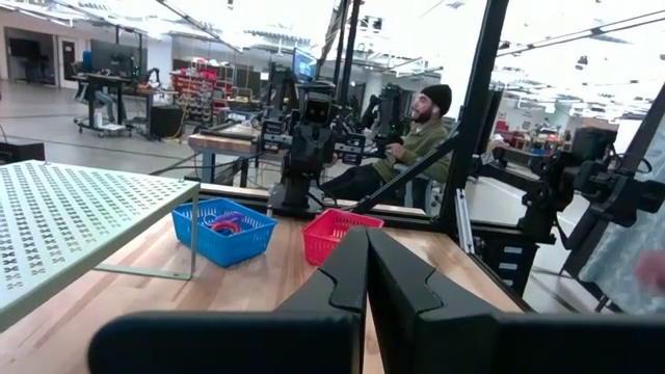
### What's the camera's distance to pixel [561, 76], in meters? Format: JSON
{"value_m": 3.735}

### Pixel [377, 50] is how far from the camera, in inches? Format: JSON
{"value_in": 157.6}

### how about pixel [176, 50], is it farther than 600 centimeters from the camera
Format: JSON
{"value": false}

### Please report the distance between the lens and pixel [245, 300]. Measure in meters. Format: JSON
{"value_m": 0.443}

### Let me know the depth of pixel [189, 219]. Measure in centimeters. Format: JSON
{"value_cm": 54.4}

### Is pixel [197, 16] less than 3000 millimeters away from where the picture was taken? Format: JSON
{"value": false}

